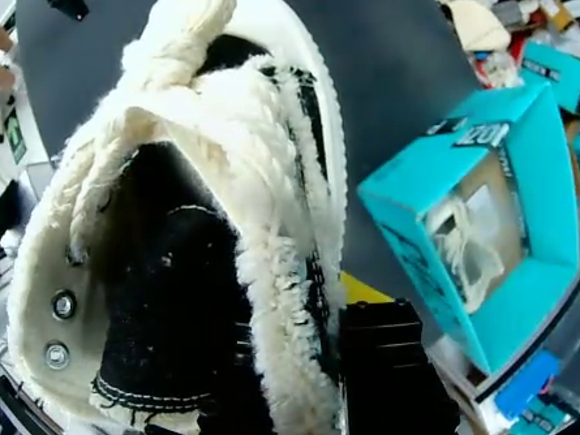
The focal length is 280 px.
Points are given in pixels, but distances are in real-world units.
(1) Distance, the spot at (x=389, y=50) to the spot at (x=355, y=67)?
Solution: 6.4 centimetres
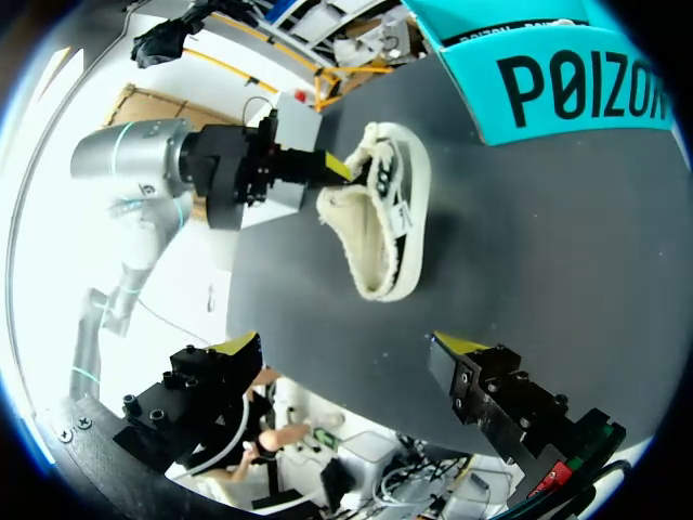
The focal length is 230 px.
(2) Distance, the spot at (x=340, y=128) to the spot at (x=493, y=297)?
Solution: 46.1 centimetres
